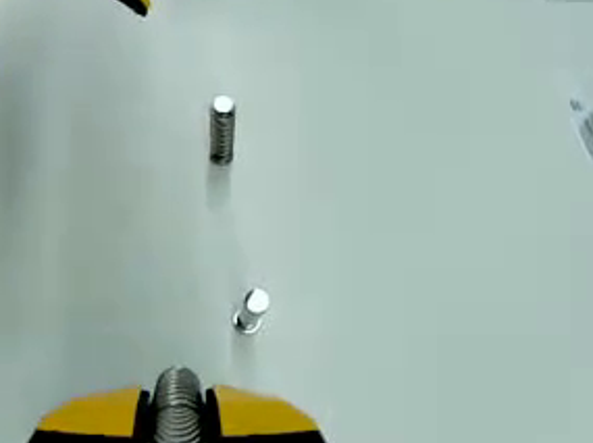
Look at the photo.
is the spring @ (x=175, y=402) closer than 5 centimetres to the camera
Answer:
nope
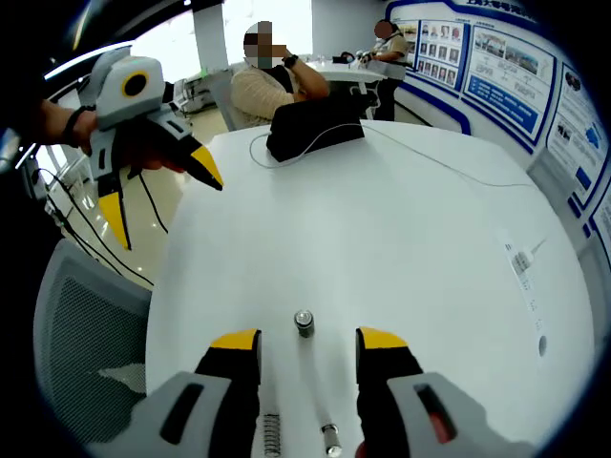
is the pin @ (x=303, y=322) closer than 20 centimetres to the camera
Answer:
yep
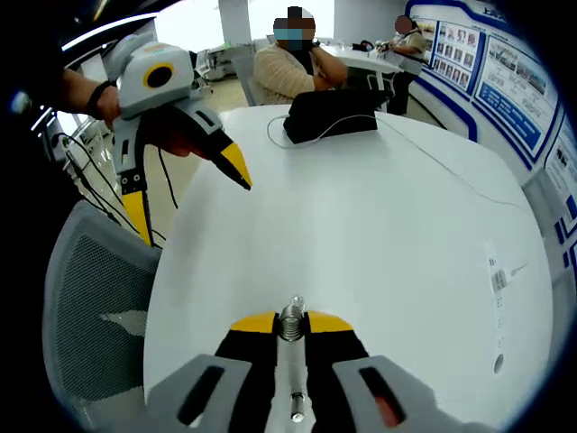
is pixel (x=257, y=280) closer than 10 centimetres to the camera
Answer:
nope
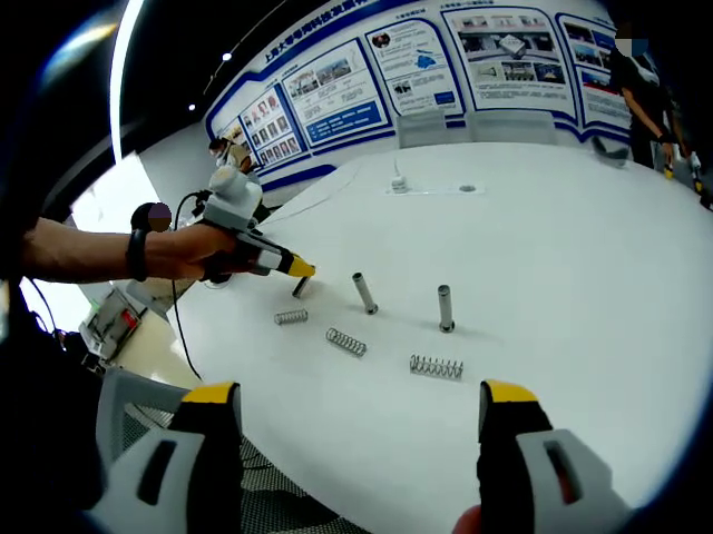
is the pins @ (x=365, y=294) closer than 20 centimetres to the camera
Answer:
nope
